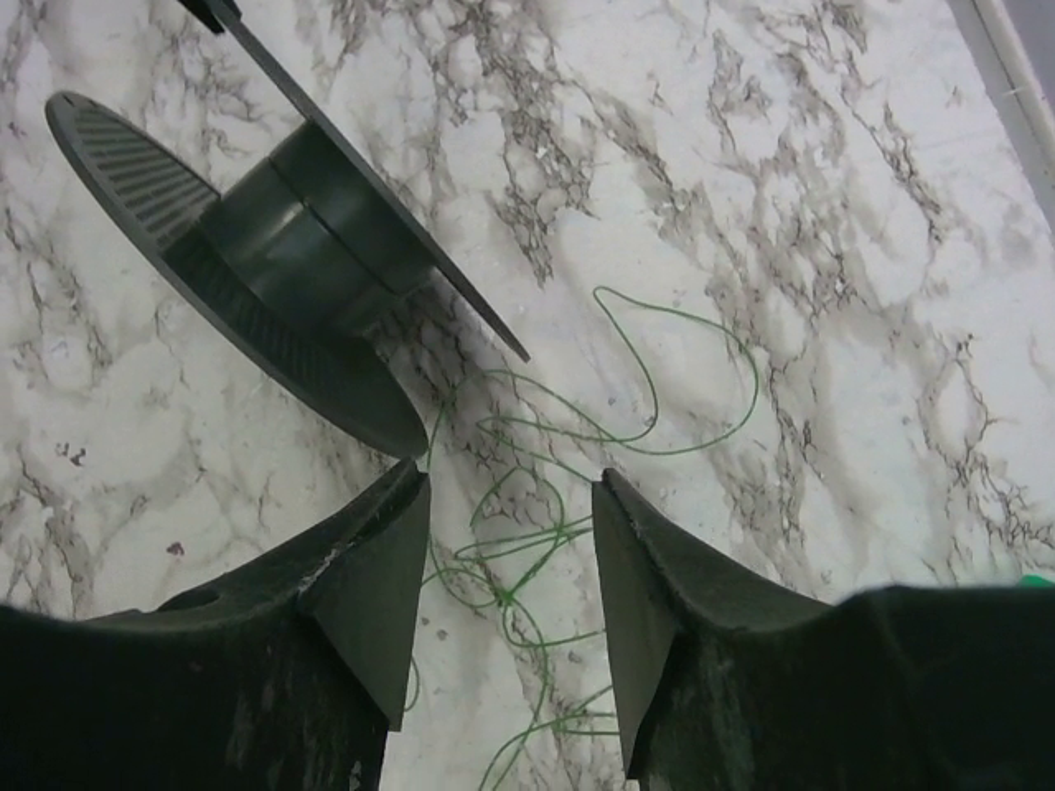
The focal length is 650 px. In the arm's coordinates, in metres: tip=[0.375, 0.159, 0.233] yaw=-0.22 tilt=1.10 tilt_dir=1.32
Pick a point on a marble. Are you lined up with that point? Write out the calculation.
Marble: pixel (788, 172)
Spot straight below the gripper: (505, 524)
Offset right in the image ~ 0.183 m
Offset up in the image ~ 0.220 m
Image right, in the arm's axes = (cos(yaw), sin(yaw)) = (cos(-0.22), sin(-0.22)) = (0.976, -0.218)
Image up, in the arm's axes = (-sin(yaw), cos(yaw)) = (0.218, 0.976)
Move = offset right * image right + offset up * image up = 0.183 * (0.976, -0.218) + 0.220 * (0.218, 0.976) = (0.227, 0.175) m
New position = tip + move = (0.375, 0.159) + (0.227, 0.175) = (0.602, 0.334) m
Distance to move = sqrt(0.227**2 + 0.175**2) = 0.287 m
Lined up (within 0.02 m)? 0.287 >= 0.02, so no
